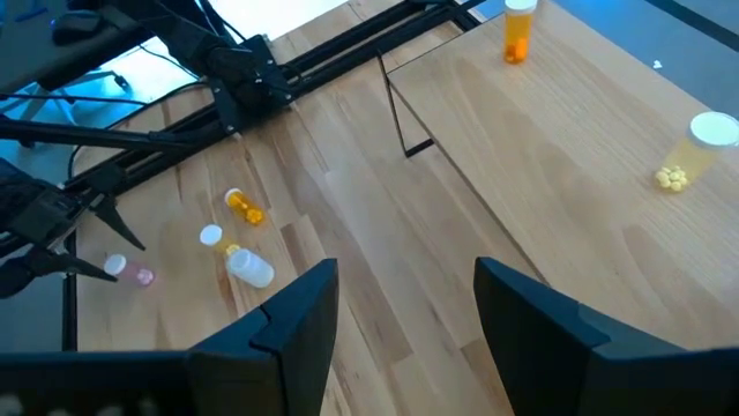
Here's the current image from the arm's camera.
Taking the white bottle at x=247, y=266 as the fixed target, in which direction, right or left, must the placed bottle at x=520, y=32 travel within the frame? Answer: left
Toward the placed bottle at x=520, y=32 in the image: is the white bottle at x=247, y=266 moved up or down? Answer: up
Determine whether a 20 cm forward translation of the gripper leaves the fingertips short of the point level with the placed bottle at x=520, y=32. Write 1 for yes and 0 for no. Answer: 1
